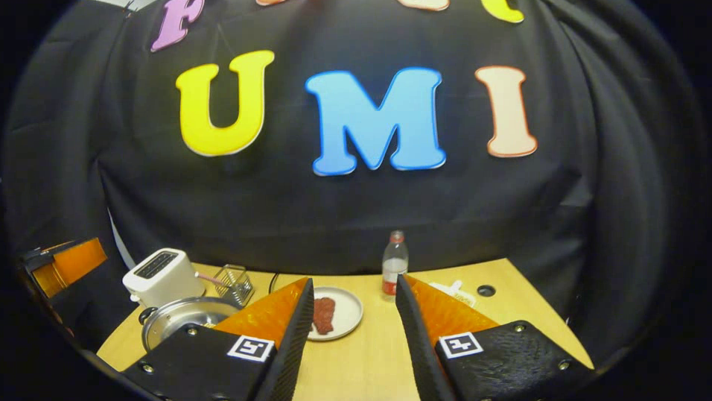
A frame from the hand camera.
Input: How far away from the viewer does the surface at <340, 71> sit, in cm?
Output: 51.8 centimetres
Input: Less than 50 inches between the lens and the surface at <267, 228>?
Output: yes
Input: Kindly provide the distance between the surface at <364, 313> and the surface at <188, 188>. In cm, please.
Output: 63.3 centimetres
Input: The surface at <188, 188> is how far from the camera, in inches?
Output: 23.2 inches
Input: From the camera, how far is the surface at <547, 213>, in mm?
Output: 619 millimetres
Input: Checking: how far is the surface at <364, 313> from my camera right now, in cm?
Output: 54.4 centimetres
